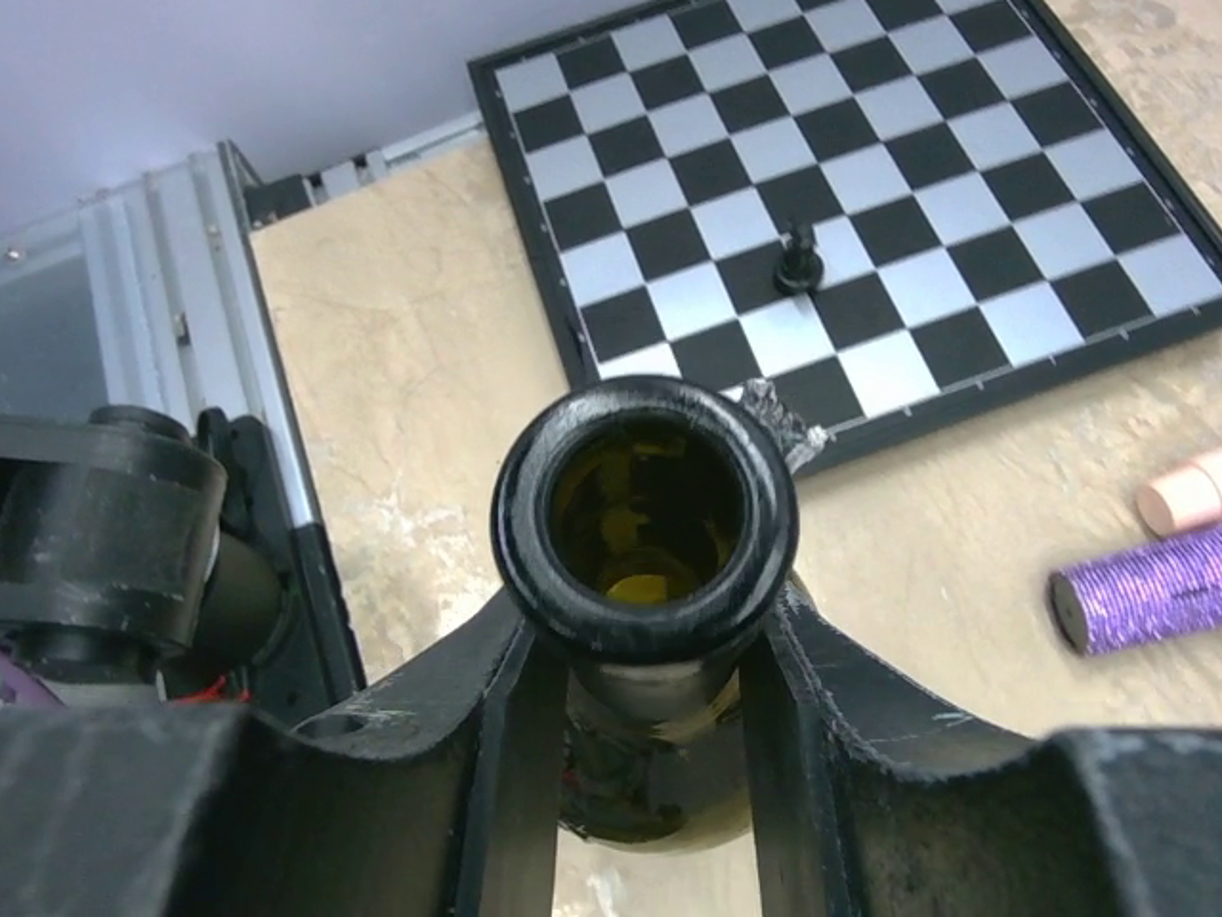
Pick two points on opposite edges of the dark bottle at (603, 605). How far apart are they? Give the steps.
Real size ≈ 2.4 cm
Edge pixels: (509, 589), (757, 631)
Size in pixels = √((757 − 509)² + (631 − 589)²) = 252 px
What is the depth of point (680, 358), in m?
0.393
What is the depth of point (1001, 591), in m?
0.357
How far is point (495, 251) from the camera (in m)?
0.455
